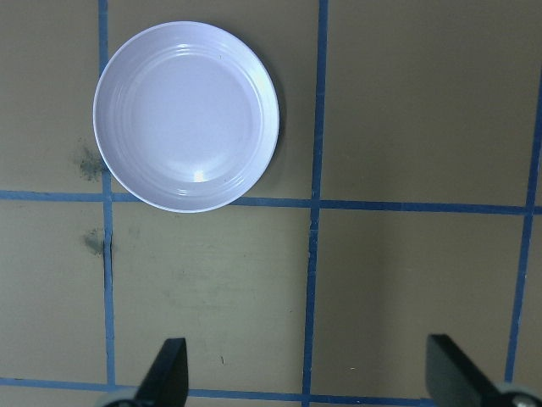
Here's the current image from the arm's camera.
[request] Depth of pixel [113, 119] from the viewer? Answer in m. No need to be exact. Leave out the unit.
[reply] 0.43
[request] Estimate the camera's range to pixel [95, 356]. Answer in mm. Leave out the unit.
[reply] 476
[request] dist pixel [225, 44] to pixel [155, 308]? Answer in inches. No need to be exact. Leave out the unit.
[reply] 12
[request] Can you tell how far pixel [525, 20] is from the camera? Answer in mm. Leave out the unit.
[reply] 412
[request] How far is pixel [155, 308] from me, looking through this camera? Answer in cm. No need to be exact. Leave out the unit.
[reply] 47
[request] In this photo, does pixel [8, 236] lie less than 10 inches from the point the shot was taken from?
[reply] no
